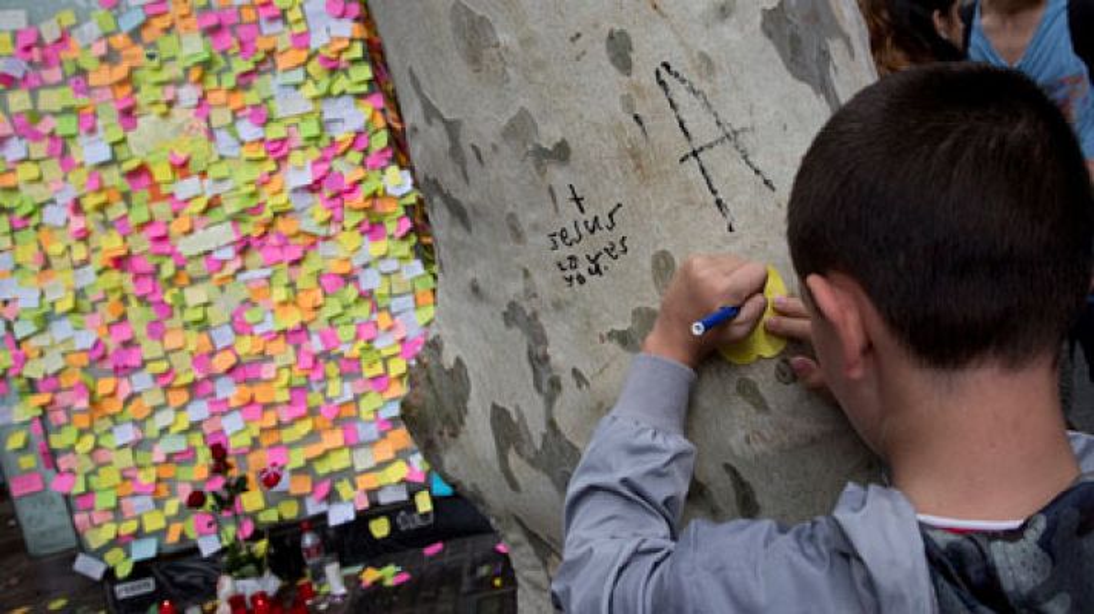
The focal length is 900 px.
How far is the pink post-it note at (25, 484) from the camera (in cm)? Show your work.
Edges: (9, 490), (46, 483)
Physical span ≈ 18.5 cm
Apparent span = √((46 − 9)² + (490 − 483)²) = 38 px
Distance from the camera = focal length × physical span ÷ apparent span = 900 × 18.5 ÷ 38 = 438.2 cm
